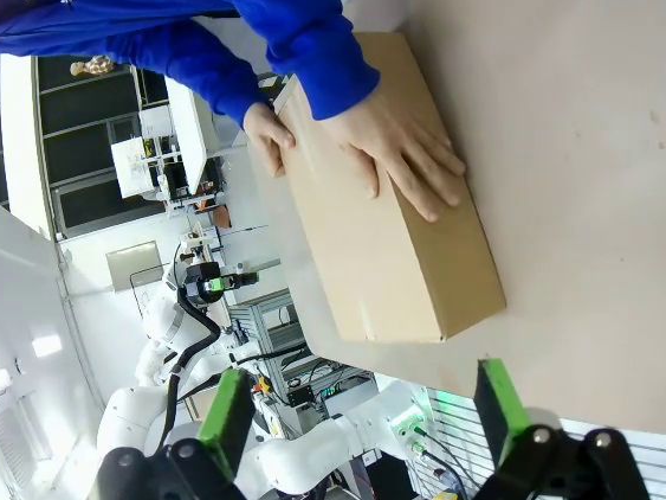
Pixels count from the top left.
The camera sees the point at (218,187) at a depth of 511.4 cm.
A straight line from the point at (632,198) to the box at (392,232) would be 24.0 cm long.
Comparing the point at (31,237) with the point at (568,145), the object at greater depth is the point at (31,237).
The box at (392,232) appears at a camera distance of 44.1 cm.
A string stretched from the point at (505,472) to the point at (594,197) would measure 31.8 cm.
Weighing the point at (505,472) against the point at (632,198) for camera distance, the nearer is the point at (505,472).
